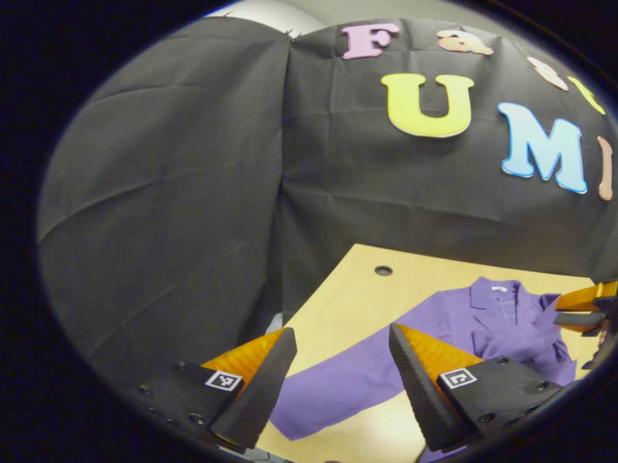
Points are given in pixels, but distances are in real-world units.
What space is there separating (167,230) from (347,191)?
0.717 meters

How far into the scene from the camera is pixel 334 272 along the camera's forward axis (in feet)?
2.061

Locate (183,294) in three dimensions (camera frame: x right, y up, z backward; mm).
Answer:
(-459, -245, -602)

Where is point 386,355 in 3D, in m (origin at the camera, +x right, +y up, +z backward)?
(0.135, -0.267, -0.299)

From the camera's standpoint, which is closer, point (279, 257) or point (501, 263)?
point (501, 263)

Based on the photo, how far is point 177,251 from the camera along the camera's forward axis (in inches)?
23.44

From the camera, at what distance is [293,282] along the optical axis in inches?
47.56

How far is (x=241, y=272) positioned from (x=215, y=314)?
0.242m

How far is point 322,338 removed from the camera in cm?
37.1

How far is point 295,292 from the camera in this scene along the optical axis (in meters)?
1.223

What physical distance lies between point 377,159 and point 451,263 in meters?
0.540

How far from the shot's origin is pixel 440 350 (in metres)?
0.086

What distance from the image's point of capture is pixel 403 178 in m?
0.687

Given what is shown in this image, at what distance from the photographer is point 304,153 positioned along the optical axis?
3.021 feet

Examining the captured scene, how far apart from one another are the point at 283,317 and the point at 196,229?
0.834m

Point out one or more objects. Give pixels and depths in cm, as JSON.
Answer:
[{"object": "black cloth wall", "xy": [174, 193], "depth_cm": 57.3}]

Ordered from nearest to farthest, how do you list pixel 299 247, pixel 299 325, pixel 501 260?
pixel 299 325 < pixel 501 260 < pixel 299 247

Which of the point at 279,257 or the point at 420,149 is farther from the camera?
the point at 279,257
